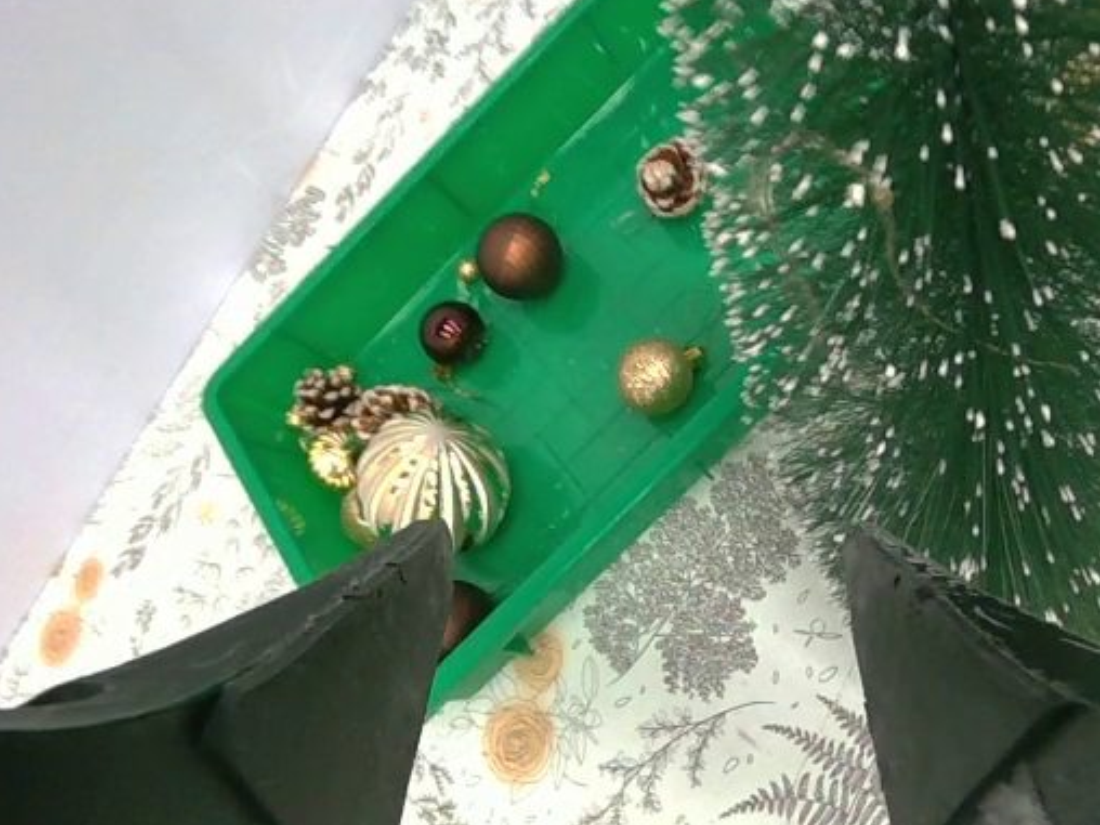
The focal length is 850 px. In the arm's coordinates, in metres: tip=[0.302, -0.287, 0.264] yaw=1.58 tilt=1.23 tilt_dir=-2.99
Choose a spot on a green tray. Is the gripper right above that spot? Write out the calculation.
Green tray: pixel (587, 100)
Where the gripper would land: (857, 657)
Gap right in the image ≈ -0.132 m
Gap up in the image ≈ 0.319 m
Image right, in the arm's axes = (cos(yaw), sin(yaw)) = (cos(1.58), sin(1.58)) = (-0.009, 1.000)
Image up, in the arm's axes = (-sin(yaw), cos(yaw)) = (-1.000, -0.009)
Move = gap right × image right + gap up × image up = -0.132 × (-0.009, 1.000) + 0.319 × (-1.000, -0.009) = (-0.318, -0.135) m
Target = tip + move = (0.302, -0.287) + (-0.318, -0.135) = (-0.016, -0.422) m
Distance to move = √((-0.318)² + (-0.135)²) = 0.345 m
Lined up (within 0.02 m)? 0.345 ≥ 0.02, so no
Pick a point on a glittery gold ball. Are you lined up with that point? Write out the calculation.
Glittery gold ball: pixel (659, 369)
Where the gripper would land: (857, 657)
Gap right in the image ≈ -0.079 m
Gap up in the image ≈ 0.133 m
Image right, in the arm's axes = (cos(yaw), sin(yaw)) = (cos(1.58), sin(1.58)) = (-0.009, 1.000)
Image up, in the arm's axes = (-sin(yaw), cos(yaw)) = (-1.000, -0.009)
Move = gap right × image right + gap up × image up = -0.079 × (-0.009, 1.000) + 0.133 × (-1.000, -0.009) = (-0.132, -0.080) m
Target = tip + move = (0.302, -0.287) + (-0.132, -0.080) = (0.170, -0.367) m
Distance to move = √((-0.132)² + (-0.080)²) = 0.154 m
Lined up (within 0.02 m)? 0.154 ≥ 0.02, so no
